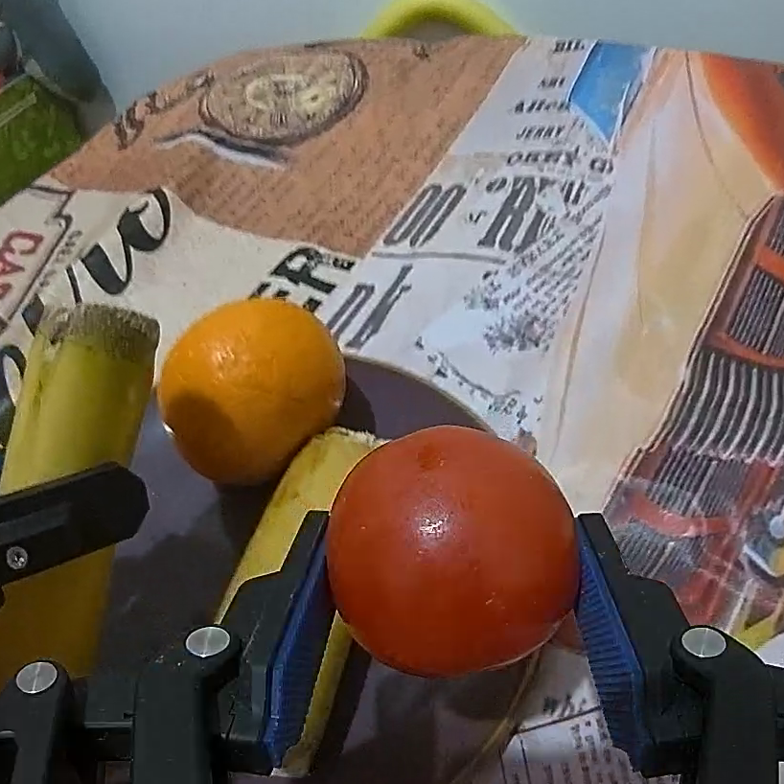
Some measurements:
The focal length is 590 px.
Give your best guess for how wide the tomato is. Give it in centimetres. Tell me briefly.
Answer:
Best guess: 4.4 cm.
What's the z-distance of the orange at 251,380 from the camera, in centimetres? Tell me briefly.
Answer:
Close to 17.2 cm.
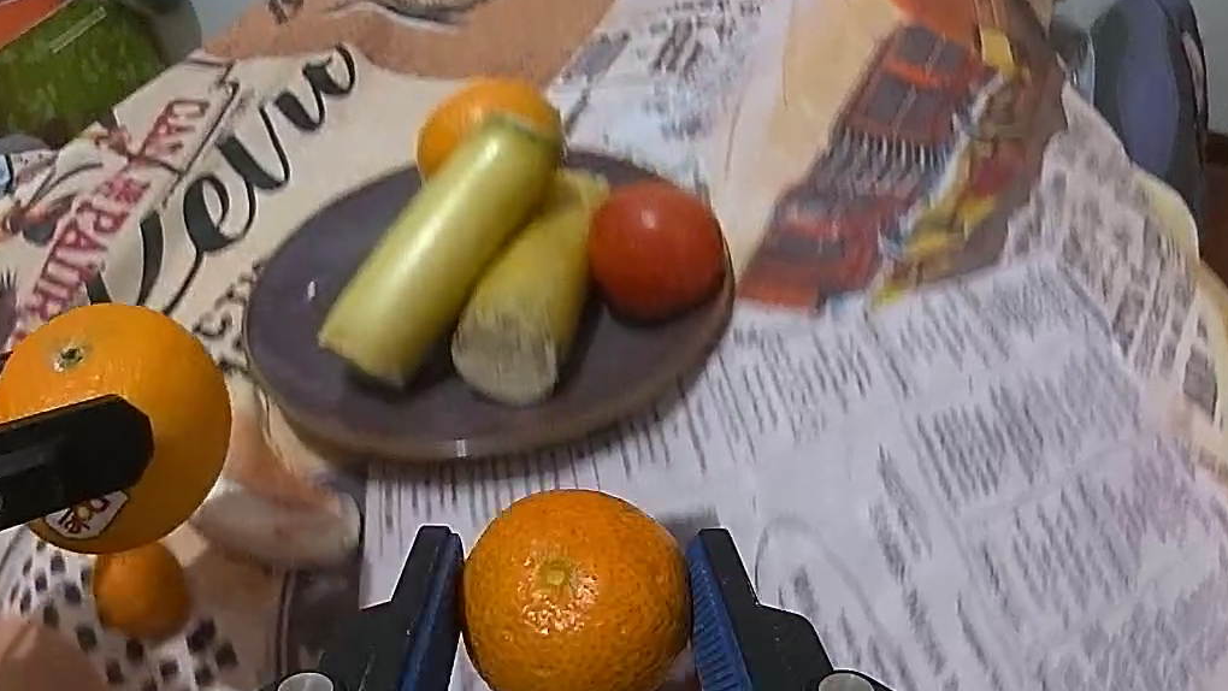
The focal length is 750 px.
What's the z-distance of the plate from the camera, in centimetres? Tell me briefly.
Answer:
Close to 25.4 cm.
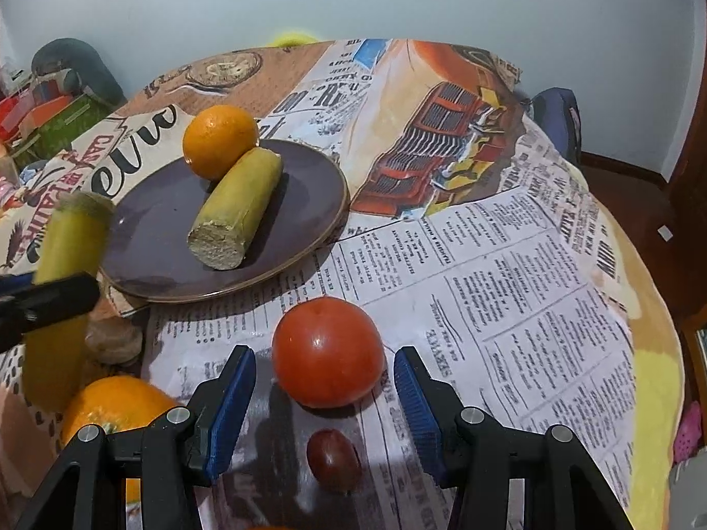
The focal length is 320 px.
What's the z-distance of the dark purple plate from the camera, in centimetres? Tell me briefly.
Answer:
Close to 20.0 cm.
